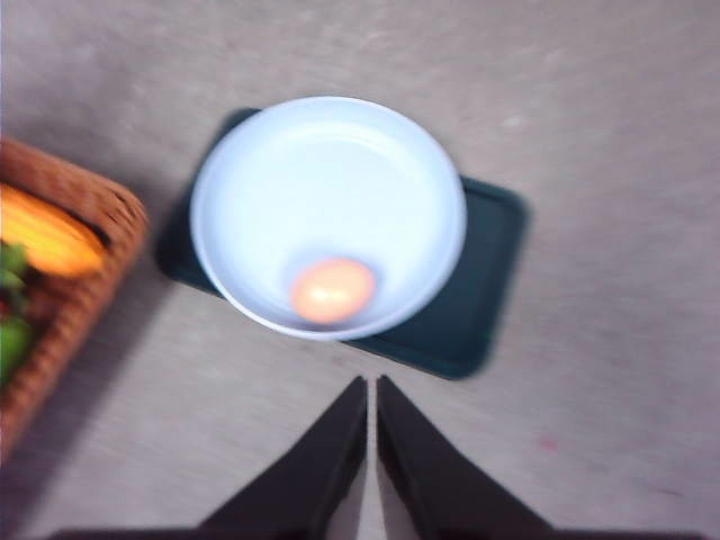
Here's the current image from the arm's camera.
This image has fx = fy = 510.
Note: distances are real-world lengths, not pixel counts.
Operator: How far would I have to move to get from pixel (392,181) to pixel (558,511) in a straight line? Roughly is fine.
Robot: About 27 centimetres
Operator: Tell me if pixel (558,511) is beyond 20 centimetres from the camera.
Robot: Yep
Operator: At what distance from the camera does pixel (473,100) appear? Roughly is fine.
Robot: About 48 centimetres
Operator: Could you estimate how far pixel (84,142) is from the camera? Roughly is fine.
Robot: About 43 centimetres
